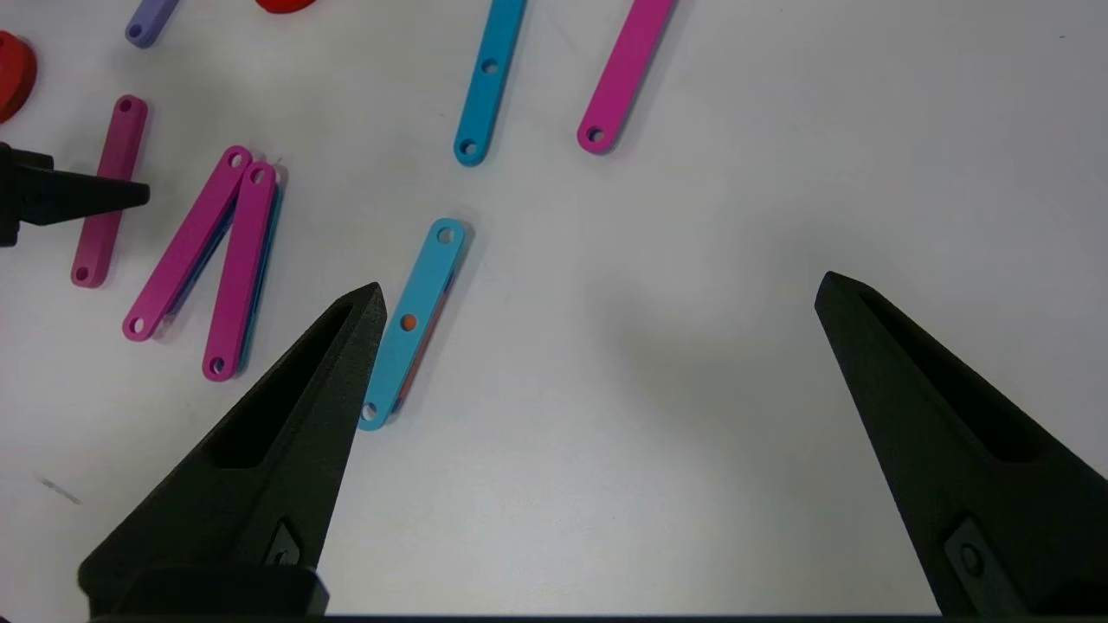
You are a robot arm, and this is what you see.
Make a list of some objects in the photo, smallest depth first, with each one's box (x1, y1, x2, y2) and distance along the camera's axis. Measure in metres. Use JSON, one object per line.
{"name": "blue plastic strip", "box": [358, 219, 466, 431], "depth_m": 0.298}
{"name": "blue plastic strip", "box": [454, 0, 525, 166], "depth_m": 0.318}

